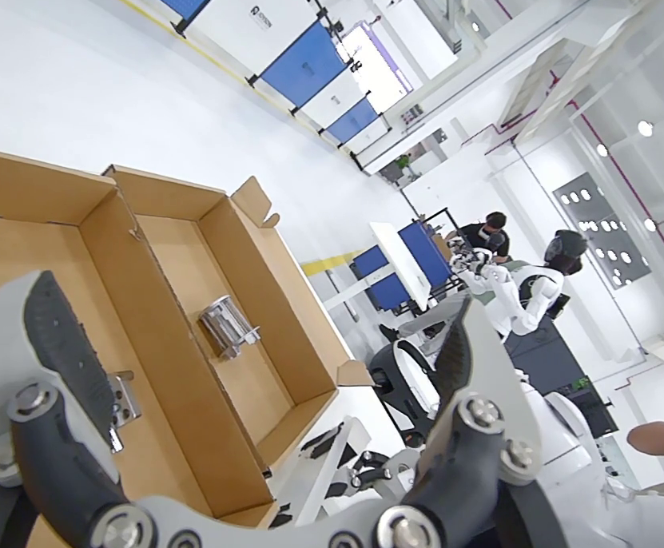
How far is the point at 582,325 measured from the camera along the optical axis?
22.845 feet

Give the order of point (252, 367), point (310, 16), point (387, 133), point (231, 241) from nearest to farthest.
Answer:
point (252, 367) → point (231, 241) → point (310, 16) → point (387, 133)

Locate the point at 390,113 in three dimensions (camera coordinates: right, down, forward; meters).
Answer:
(0.918, -2.562, 6.359)

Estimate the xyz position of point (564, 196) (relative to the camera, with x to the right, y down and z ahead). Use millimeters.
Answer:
(3896, -1300, 7089)

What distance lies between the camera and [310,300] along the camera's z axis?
30.07 inches

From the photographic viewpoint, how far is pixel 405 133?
635.4cm

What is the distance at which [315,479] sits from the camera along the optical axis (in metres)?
0.322

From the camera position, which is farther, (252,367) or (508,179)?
(508,179)

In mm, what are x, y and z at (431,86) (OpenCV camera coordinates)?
(1495, -2851, 6153)

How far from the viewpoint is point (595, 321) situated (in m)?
6.931

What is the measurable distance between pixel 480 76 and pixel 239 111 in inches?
159.59

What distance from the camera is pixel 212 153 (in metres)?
2.411

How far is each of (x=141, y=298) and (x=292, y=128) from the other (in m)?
4.758

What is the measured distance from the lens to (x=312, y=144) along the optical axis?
17.198ft

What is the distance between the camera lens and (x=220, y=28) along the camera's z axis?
10.778ft

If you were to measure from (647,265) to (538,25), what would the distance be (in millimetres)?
4235

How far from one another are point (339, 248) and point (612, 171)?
5.779m

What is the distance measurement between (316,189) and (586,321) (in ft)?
17.947

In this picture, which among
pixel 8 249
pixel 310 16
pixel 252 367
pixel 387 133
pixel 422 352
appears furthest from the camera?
pixel 387 133

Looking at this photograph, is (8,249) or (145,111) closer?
(8,249)

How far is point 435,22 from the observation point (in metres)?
6.168

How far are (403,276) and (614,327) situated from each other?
20.914 feet

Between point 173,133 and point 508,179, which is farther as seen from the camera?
point 508,179
